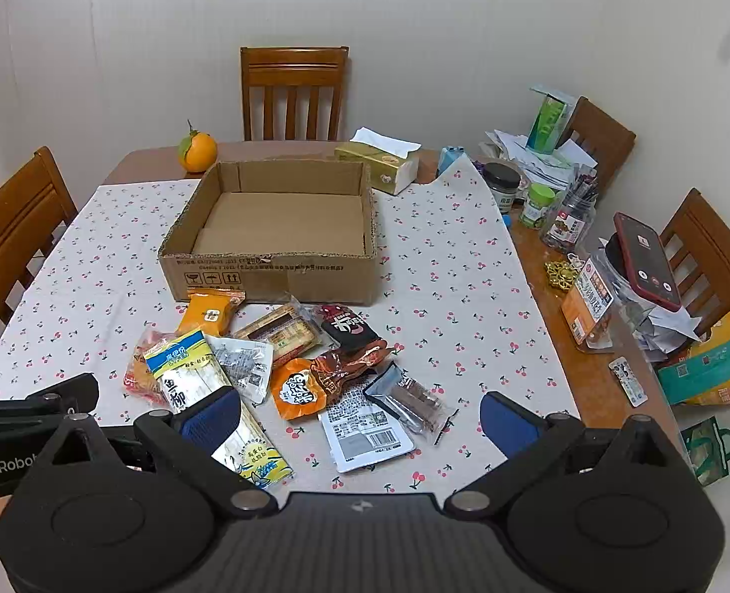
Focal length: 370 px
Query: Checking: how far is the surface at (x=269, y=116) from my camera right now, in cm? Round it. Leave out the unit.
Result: 125
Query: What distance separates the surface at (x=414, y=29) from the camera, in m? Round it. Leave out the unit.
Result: 1.11
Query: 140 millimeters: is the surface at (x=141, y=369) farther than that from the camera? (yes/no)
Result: Yes
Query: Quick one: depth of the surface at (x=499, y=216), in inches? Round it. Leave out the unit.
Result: 23
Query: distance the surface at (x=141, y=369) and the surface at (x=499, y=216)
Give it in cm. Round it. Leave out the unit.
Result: 56
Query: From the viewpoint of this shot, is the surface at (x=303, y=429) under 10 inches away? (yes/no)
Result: No
